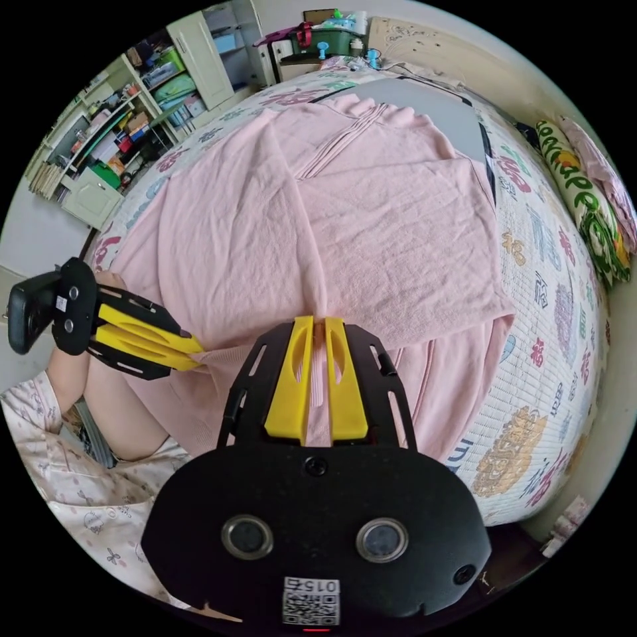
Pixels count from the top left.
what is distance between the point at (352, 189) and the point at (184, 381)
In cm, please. 37.2
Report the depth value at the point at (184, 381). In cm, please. 22.1
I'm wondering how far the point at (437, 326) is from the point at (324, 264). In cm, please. 15.8
